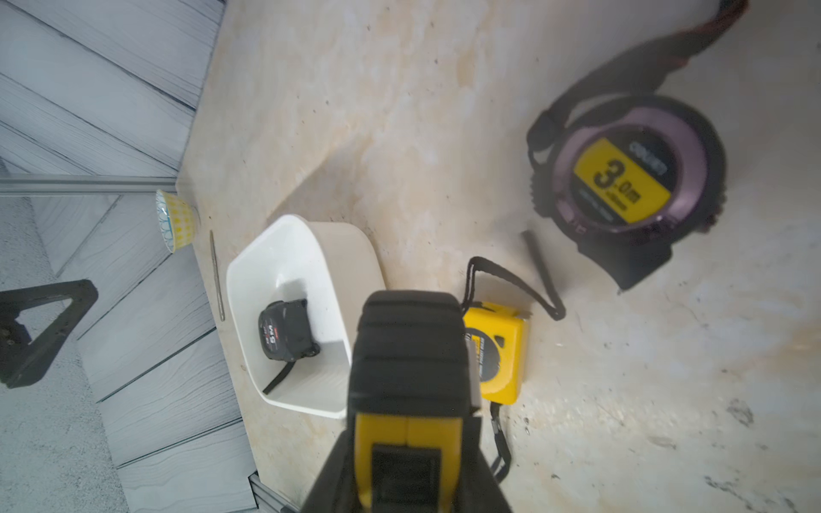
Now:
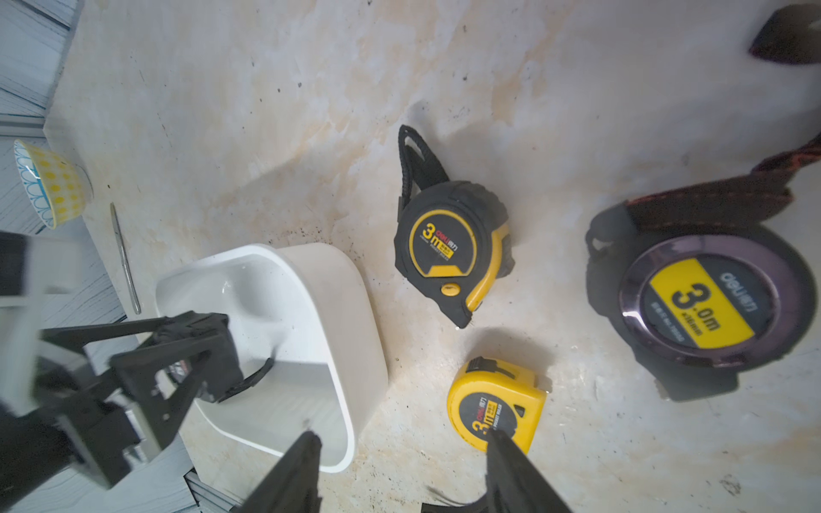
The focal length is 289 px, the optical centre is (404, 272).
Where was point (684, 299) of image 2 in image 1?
[604, 178]
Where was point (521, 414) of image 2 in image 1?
[501, 345]
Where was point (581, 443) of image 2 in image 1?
[576, 385]
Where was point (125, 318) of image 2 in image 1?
[214, 329]
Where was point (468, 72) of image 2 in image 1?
[437, 56]
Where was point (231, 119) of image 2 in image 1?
[285, 142]
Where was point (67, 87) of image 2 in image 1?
[191, 149]
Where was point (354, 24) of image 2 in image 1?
[359, 46]
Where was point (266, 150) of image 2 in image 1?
[307, 159]
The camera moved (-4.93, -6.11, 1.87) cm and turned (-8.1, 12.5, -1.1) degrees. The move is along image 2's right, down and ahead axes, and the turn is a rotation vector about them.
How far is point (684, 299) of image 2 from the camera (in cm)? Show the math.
Match in image 1: (604, 178)
Lens distortion: small
With the camera's turn undone = (604, 178) rotated by (8.1, -12.5, 1.1) degrees = (531, 148)
Shift in x = 531 - 684 = -153 px
Pixels from centre = 531 - 404 = 127 px
Depth = (focal length * move right - pixels from centre * move ahead) / shift = (289 * (-4.93) - 127 * 1.87) / (-153) = (-1424.77 - 237.49) / (-153) = -1662.26 / (-153) = 10.9 cm
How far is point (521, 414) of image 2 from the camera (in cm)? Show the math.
Match in image 1: (501, 345)
Lens distortion: small, but non-square pixels can throw off triangulation
Depth by eye ~ 16.9 cm
